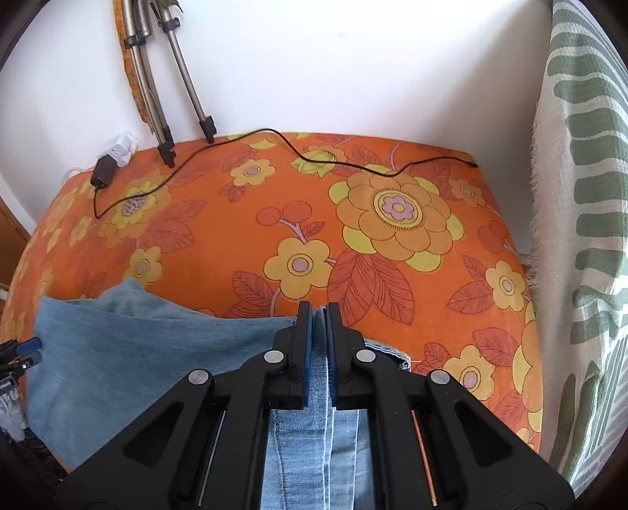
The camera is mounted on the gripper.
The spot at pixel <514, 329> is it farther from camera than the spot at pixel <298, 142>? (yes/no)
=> no
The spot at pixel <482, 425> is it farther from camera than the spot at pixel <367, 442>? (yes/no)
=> no
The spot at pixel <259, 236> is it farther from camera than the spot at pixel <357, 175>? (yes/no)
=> no
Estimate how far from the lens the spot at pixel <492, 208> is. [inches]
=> 11.5
